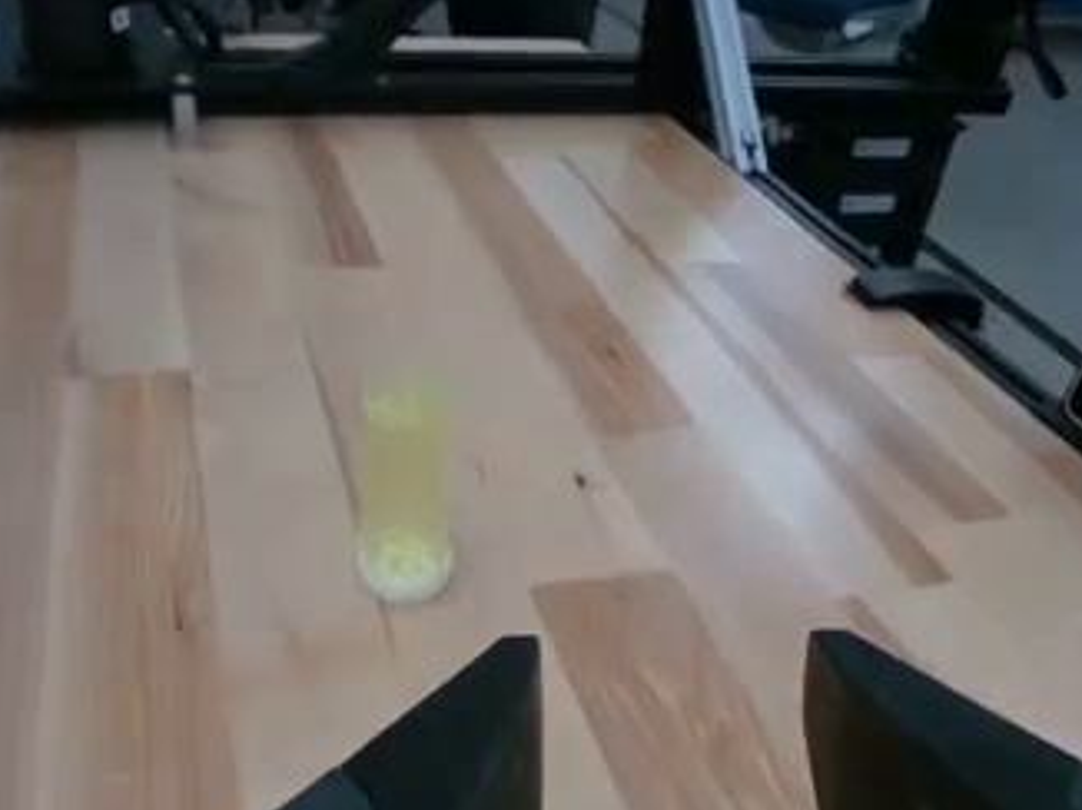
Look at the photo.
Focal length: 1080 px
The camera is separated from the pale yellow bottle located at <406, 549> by 30.0 cm.
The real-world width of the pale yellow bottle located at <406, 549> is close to 2.3 cm.
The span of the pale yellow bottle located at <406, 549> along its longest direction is 6.3 cm.
